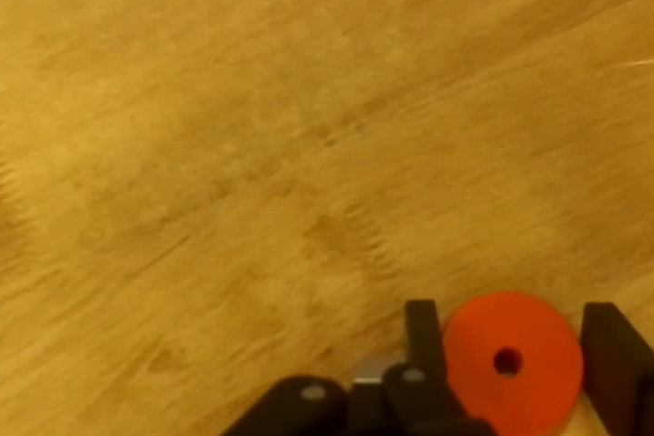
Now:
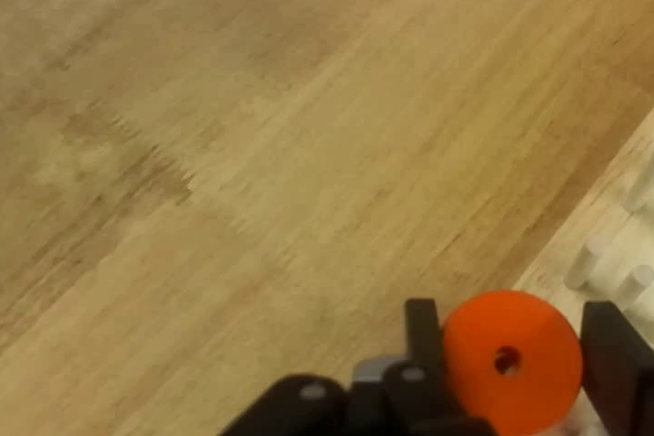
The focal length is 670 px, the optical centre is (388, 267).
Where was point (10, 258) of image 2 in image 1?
[201, 396]
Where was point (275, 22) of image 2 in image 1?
[608, 173]
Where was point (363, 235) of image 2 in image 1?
out of view
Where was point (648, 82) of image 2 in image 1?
out of view
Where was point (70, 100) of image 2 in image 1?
[326, 192]
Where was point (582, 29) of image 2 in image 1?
out of view
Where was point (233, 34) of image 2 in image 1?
[551, 171]
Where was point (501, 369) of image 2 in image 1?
moved
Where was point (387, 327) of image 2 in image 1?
out of view
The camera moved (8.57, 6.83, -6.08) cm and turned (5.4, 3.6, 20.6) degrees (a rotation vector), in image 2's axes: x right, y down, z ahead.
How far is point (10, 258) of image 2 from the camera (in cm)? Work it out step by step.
Same point in image 1: (201, 396)
Lens distortion: small
Corrected for the turn = (201, 396) rotated by (-5.4, -3.6, -20.6) degrees = (222, 533)
Disparity in y = 533 - 258 = 275 px
Pixels from centre = 533 - 267 = 266 px
Depth = (focal length × move down - pixels from centre × move ahead) / disparity = (670 × 6.83 - 266 × (-6.08)) / 275 = (4576.1 - (-1617.28)) / 275 = 6193.38 / 275 = 22.5 cm
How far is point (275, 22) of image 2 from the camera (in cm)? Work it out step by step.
Same point in image 1: (608, 173)
Lens distortion: small
Corrected for the turn = (608, 173) rotated by (-5.4, -3.6, -20.6) degrees = (526, 175)
Disparity in x = 526 - 275 = 251 px
Pixels from centre = 526 - 388 = 138 px
Depth = (focal length × move right - pixels from centre × move ahead) / disparity = (670 × 8.57 - 138 × (-6.08)) / 251 = (5741.9 - (-839.04)) / 251 = 6580.94 / 251 = 26.2 cm
